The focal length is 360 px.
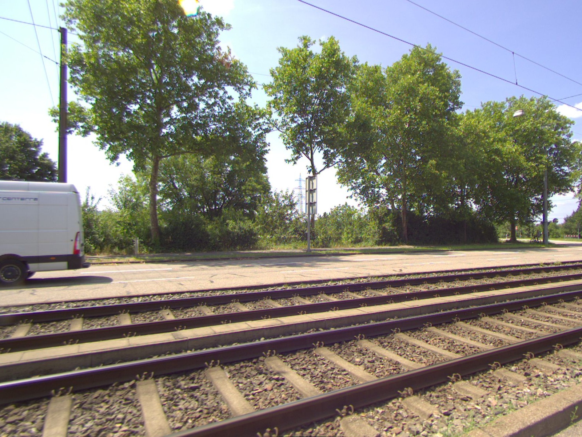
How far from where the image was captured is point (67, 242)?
10.3 m

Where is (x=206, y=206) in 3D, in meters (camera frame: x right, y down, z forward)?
(-14.89, -2.03, 64.58)

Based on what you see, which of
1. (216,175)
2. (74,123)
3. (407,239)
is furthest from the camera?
(216,175)

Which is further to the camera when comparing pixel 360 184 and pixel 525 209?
pixel 525 209

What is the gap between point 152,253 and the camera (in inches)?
764

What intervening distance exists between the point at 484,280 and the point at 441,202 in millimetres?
27729

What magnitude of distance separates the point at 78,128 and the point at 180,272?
51.9 ft

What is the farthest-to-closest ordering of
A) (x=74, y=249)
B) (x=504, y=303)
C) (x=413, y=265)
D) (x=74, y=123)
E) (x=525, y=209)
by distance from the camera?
(x=525, y=209) > (x=74, y=123) > (x=413, y=265) > (x=74, y=249) > (x=504, y=303)

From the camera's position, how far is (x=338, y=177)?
40.3m

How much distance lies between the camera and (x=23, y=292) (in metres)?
8.27

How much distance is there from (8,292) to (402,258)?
579 inches

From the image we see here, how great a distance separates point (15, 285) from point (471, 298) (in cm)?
1078

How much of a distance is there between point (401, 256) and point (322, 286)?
11252 mm

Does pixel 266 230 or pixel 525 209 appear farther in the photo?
pixel 525 209

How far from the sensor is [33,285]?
31.2ft

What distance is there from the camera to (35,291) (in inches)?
391

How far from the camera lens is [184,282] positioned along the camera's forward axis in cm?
976

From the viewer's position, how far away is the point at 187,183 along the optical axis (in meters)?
54.2

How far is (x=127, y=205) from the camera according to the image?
1114 centimetres

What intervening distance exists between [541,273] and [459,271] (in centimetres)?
273

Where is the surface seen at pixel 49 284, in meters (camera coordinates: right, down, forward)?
(-6.05, 1.59, 9.28)

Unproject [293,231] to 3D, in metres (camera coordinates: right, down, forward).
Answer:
(0.22, 0.99, 28.60)
